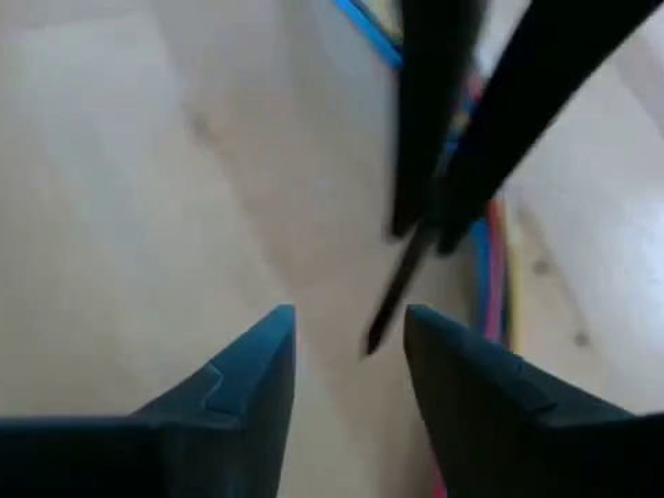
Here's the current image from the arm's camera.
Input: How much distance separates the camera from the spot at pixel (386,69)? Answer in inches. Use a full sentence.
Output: In camera coordinates, the spot at pixel (386,69) has a depth of 6.6in.
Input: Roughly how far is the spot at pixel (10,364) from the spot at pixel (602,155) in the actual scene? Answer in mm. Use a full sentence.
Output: The straight-line distance between the spot at pixel (10,364) and the spot at pixel (602,155) is 213mm.
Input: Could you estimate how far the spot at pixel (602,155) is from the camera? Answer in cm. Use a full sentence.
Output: The distance from the camera to the spot at pixel (602,155) is 18.3cm.
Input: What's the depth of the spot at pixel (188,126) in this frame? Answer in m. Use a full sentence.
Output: The z-distance from the camera to the spot at pixel (188,126) is 0.140m.
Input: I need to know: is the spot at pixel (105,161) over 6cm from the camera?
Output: Yes.
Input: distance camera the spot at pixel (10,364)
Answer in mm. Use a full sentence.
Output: Measured from the camera, the spot at pixel (10,364) is 108mm away.
